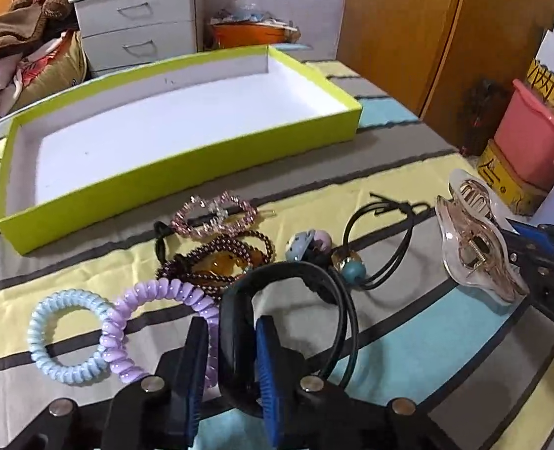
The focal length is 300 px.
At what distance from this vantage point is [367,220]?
19.7 centimetres

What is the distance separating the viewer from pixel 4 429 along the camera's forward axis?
0.261 ft

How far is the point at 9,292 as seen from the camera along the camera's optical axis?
127 mm

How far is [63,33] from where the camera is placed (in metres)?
0.693

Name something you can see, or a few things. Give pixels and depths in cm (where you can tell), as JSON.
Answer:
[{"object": "lilac spiral hair tie", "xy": [161, 292]}, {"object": "pink rhinestone hair clip", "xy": [214, 214], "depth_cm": 17.5}, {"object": "striped cover", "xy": [333, 174], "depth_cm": 22.1}, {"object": "wide black headband", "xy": [284, 272]}]

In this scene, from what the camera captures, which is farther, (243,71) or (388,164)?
(243,71)

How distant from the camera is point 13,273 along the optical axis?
0.442ft

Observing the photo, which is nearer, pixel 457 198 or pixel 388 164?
pixel 457 198

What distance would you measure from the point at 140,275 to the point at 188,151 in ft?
0.250

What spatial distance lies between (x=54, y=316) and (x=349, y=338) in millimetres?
159

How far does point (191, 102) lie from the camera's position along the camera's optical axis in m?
0.262

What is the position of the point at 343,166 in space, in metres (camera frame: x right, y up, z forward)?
(0.052, 0.045, 0.228)

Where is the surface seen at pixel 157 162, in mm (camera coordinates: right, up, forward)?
(-67, 37, 161)

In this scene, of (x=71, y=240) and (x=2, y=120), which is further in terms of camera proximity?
(x=2, y=120)

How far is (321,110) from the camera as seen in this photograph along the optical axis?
274 millimetres

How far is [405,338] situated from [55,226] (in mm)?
214

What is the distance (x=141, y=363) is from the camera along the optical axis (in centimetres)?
12.2

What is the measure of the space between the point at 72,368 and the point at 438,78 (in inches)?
33.14
